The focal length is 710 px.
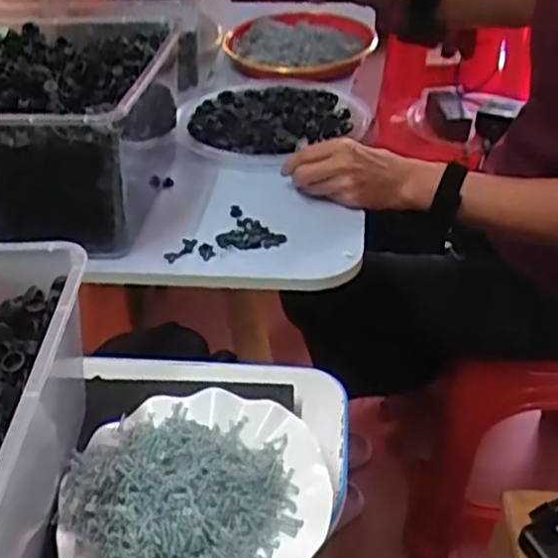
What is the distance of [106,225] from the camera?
63.1 centimetres

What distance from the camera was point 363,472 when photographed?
50.08 inches

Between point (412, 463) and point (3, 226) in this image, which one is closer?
point (3, 226)

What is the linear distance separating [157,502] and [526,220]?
17.38 inches

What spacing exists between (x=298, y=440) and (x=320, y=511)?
62 millimetres

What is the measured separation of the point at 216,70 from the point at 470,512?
78.2cm

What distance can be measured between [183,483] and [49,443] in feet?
0.34

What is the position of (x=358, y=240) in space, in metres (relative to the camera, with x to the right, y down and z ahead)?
(0.075, -0.037, 0.679)

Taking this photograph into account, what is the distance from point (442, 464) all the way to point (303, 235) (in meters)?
0.56

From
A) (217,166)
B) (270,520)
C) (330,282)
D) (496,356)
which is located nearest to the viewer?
(270,520)

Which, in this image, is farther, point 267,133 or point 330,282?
point 267,133

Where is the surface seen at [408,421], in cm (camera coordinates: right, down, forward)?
(21.3, 23.4, 116.0)

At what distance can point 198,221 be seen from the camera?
0.72m

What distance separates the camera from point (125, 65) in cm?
70.7

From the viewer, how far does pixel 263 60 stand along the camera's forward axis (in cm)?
109.4

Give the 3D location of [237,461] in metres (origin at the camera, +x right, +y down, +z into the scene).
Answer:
(-0.031, 0.135, 0.522)

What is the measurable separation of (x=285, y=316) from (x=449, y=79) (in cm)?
138.2

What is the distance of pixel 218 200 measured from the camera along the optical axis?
75.6cm

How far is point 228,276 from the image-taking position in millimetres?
631

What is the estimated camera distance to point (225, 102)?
38.03 inches

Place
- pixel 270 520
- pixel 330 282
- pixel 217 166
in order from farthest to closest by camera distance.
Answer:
pixel 217 166 → pixel 330 282 → pixel 270 520

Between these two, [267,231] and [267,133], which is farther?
[267,133]

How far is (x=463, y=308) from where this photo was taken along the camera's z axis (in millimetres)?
863
